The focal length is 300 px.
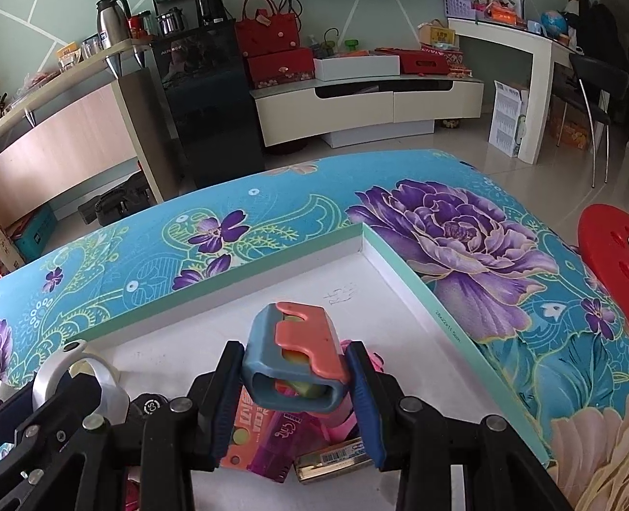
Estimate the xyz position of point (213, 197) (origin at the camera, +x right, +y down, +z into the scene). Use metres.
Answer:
(-0.123, -0.073, 0.344)

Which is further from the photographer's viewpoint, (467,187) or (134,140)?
(134,140)

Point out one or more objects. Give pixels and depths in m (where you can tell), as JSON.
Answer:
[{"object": "pink lighter", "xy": [274, 443], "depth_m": 0.126}, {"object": "red stool", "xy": [617, 288]}, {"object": "gold-coloured small box", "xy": [332, 461], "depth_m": 0.124}]

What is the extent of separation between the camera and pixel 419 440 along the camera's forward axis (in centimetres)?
6.1

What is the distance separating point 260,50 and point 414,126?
0.868 m

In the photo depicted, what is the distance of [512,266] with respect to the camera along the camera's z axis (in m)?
0.225

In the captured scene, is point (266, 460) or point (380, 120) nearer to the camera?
point (266, 460)

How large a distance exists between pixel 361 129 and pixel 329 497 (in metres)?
1.460

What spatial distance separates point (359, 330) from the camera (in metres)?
0.205

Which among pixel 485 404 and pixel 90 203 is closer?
pixel 485 404

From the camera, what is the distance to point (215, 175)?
46.79 inches

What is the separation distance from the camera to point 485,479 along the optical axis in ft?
0.157

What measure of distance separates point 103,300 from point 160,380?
131mm

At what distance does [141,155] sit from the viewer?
78.6 cm

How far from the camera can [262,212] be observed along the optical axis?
314 mm

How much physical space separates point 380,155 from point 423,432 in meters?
0.376

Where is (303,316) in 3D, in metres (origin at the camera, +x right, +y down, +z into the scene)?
(-0.005, 0.028, 0.133)

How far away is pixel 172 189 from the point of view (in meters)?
1.098
